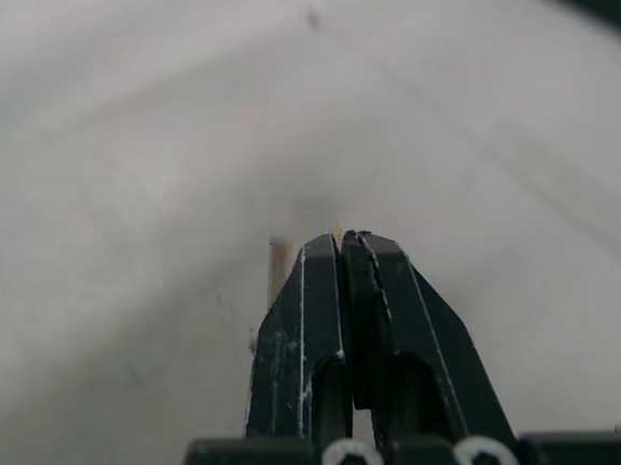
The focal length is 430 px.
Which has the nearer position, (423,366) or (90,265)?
(423,366)

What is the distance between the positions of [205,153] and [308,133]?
0.136ft

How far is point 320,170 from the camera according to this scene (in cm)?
16.2

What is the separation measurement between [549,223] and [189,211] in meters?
0.136

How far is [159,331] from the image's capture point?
0.421 feet

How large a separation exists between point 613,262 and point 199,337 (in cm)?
15.2

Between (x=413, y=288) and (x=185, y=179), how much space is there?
10.8cm

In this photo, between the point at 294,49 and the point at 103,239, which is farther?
the point at 294,49

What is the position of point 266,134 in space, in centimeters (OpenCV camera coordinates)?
(-1.7, -3.9, 16.8)

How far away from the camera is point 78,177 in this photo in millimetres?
149

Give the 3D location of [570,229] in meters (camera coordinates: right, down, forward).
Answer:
(0.100, -0.001, 0.166)

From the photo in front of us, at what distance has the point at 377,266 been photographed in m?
0.074

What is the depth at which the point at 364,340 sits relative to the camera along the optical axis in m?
0.069

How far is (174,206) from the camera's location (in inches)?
5.84

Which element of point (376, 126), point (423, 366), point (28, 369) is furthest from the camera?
point (376, 126)

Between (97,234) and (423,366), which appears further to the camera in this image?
(97,234)

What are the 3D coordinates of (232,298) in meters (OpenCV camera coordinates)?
(-0.025, 0.021, 0.135)

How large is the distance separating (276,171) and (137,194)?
51mm

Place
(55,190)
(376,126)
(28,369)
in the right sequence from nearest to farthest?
(28,369)
(55,190)
(376,126)

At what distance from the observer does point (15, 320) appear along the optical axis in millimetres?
125

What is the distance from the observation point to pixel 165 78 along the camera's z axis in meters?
0.175

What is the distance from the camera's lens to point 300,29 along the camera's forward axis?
0.200m

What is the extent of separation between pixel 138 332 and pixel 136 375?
0.51 inches
